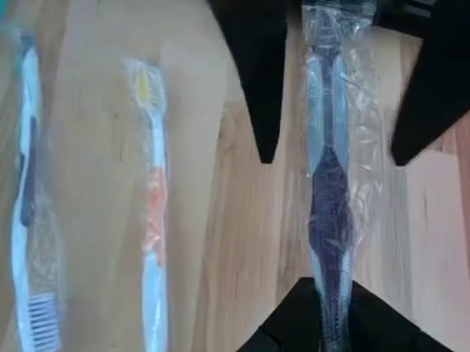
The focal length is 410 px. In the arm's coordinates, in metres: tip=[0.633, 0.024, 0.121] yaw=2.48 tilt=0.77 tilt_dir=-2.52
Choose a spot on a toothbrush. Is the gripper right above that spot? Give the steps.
Toothbrush: at (35, 293)
Where the gripper would land: (250, 340)
Gap right in the image ≈ -0.106 m
Gap up in the image ≈ 0.017 m
Image right, in the arm's axes = (cos(yaw), sin(yaw)) = (cos(2.48), sin(2.48)) = (-0.789, 0.614)
Image up, in the arm's axes = (-sin(yaw), cos(yaw)) = (-0.614, -0.789)
Move = gap right * image right + gap up * image up = -0.106 * (-0.789, 0.614) + 0.017 * (-0.614, -0.789) = (0.073, -0.078) m
Goal = tip + move = (0.633, 0.024) + (0.073, -0.078) = (0.706, -0.054) m
Distance to move = sqrt(0.073^2 + (-0.078)^2) = 0.107 m
Lined up (within 0.02 m)? 0.107 >= 0.02, so no
